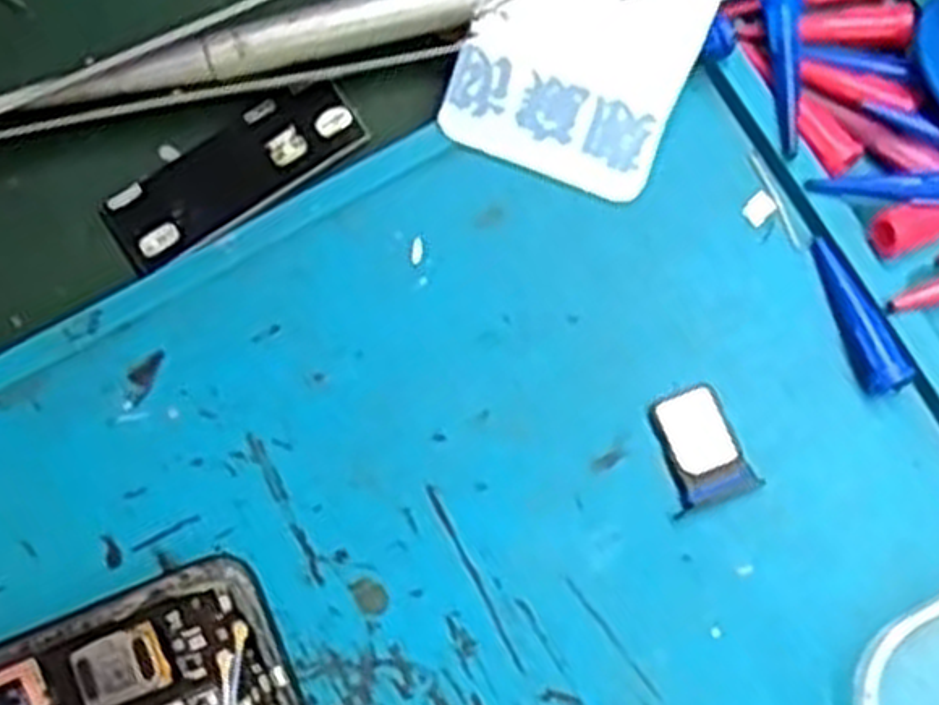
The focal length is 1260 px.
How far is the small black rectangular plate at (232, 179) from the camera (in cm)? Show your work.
Opposite edges: (118, 246), (345, 101)
Physical size: about 4.5 cm
Size in the image = sqrt((345 - 118)^2 + (246 - 101)^2) = 269 px
Distance = focal length * physical size / size in the image = 1260 * 4.5 / 269 = 21.1 cm
